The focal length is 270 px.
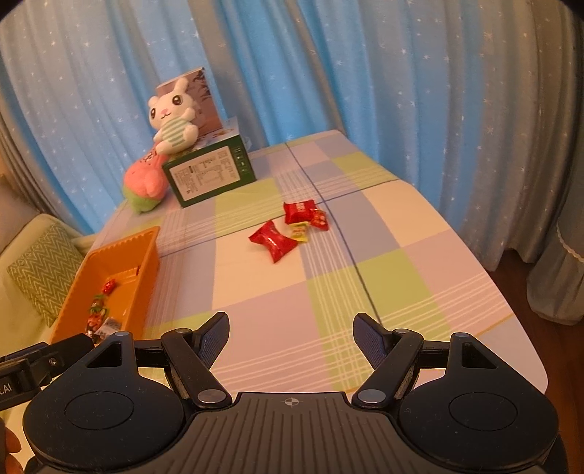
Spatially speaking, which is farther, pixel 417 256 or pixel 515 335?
pixel 417 256

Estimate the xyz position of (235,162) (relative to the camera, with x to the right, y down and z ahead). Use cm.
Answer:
(-13.2, -21.6, 61.9)

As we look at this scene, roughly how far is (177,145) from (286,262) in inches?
16.14

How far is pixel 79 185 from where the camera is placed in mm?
1103

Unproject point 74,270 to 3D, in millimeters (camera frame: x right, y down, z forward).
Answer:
(-1115, 90, 1078)

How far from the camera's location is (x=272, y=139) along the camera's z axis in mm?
913

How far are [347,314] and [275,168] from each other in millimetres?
474

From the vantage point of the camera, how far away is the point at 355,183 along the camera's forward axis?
0.546m

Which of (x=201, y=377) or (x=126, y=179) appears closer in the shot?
(x=201, y=377)

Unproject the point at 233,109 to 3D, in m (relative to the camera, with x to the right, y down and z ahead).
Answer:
(-0.183, -0.458, 0.773)

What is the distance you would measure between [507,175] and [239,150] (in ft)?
3.300

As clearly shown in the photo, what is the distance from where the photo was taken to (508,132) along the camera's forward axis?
697 mm

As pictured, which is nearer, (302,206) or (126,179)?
(302,206)

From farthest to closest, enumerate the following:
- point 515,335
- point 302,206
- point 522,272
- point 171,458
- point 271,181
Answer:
point 522,272, point 271,181, point 302,206, point 515,335, point 171,458

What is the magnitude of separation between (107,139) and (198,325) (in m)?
1.046

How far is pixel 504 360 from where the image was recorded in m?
0.221

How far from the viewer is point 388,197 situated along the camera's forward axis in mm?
485

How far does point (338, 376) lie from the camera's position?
0.278 metres

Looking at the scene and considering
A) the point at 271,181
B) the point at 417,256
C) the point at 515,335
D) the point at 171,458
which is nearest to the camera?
the point at 171,458

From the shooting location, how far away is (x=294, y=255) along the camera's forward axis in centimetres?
43.6

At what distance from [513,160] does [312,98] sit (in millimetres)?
798

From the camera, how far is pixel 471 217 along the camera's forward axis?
41.69 inches

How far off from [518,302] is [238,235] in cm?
129.8
